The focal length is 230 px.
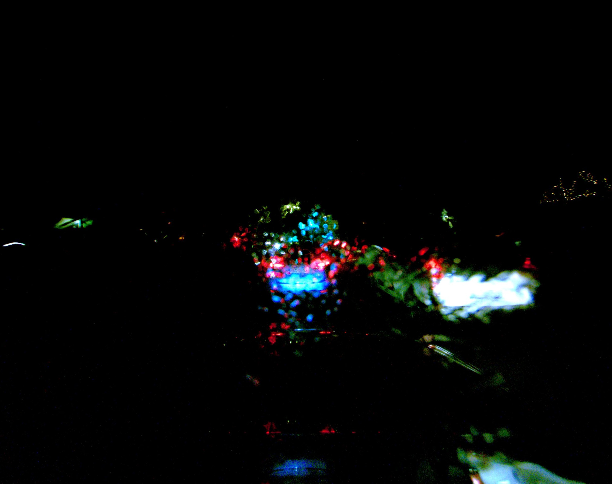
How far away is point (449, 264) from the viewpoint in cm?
362

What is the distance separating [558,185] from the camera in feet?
49.2

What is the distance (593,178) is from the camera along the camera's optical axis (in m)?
13.2

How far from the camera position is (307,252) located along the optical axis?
5.38 metres

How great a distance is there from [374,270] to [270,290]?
10.8ft

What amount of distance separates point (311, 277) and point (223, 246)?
27.2 metres

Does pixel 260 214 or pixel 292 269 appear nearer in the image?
pixel 292 269

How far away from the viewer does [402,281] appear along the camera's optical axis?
479cm

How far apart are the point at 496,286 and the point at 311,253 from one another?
3460mm

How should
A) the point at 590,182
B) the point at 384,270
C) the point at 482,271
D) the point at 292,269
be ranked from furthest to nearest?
1. the point at 590,182
2. the point at 384,270
3. the point at 292,269
4. the point at 482,271

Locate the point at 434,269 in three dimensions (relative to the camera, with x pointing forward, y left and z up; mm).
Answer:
(3686, -1997, -455)

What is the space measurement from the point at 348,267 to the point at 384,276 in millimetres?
9304

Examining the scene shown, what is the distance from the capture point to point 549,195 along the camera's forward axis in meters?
15.3

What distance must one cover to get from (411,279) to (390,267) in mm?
1654

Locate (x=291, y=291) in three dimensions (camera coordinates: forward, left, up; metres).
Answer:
(5.29, 0.44, -1.17)

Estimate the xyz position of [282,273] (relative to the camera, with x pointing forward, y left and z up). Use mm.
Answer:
(5387, 641, -752)

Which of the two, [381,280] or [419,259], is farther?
[381,280]

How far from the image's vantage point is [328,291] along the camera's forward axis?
17.6 ft

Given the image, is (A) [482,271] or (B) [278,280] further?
(B) [278,280]

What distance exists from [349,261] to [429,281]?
458 inches

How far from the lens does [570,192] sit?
13.7 meters

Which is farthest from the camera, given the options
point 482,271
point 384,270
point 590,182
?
point 590,182

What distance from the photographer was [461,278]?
3565 mm
